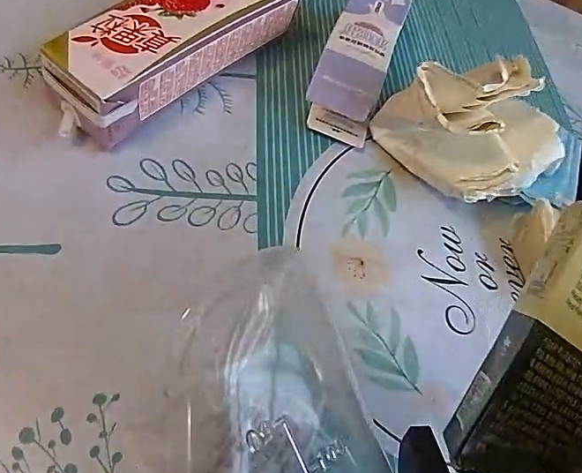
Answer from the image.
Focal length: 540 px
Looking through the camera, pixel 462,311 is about 26.2 centimetres away.
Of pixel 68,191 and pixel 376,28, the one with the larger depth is pixel 376,28.
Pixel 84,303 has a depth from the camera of 22.1 centimetres.
